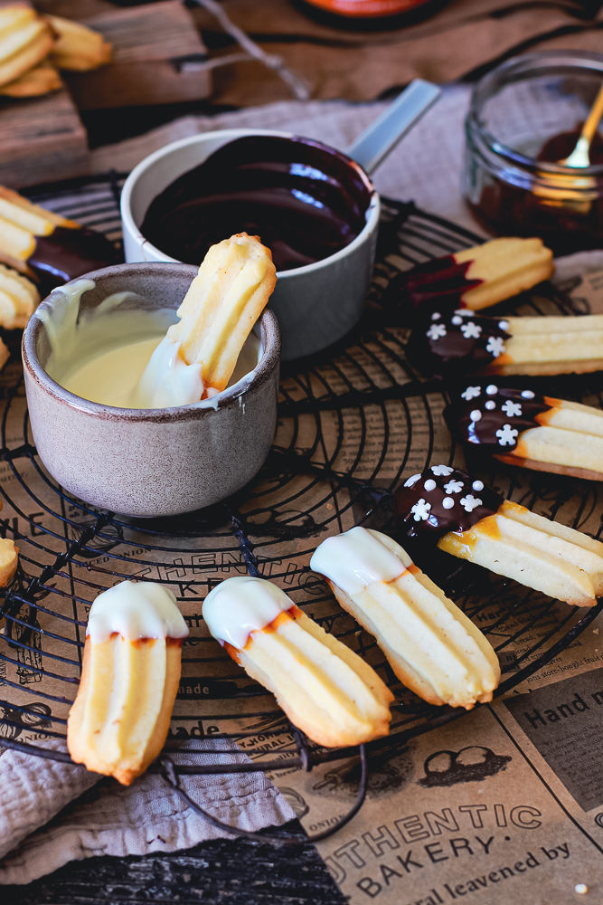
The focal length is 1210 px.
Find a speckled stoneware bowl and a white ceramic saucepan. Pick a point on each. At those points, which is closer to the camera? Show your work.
Speckled stoneware bowl: at (151, 437), depth ≈ 39.5 cm
White ceramic saucepan: at (306, 286), depth ≈ 46.5 cm
Comparison: 39.5 < 46.5
Answer: speckled stoneware bowl
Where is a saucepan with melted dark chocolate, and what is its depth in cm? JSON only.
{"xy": [271, 210], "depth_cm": 50.5}
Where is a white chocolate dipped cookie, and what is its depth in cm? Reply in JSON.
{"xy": [127, 681], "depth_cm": 37.1}
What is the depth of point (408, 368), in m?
0.515
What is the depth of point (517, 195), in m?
0.565
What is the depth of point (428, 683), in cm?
38.6
